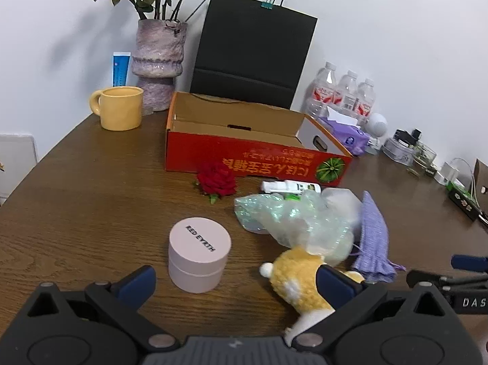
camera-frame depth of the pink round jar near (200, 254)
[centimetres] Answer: 20.7
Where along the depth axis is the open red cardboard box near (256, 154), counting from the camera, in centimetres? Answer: 39.2
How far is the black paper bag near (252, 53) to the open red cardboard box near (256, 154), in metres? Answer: 0.296
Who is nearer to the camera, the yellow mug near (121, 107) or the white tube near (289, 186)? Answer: white tube
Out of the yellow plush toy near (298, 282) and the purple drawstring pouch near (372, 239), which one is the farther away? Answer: purple drawstring pouch
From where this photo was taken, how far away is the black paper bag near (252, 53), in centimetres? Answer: 50.9
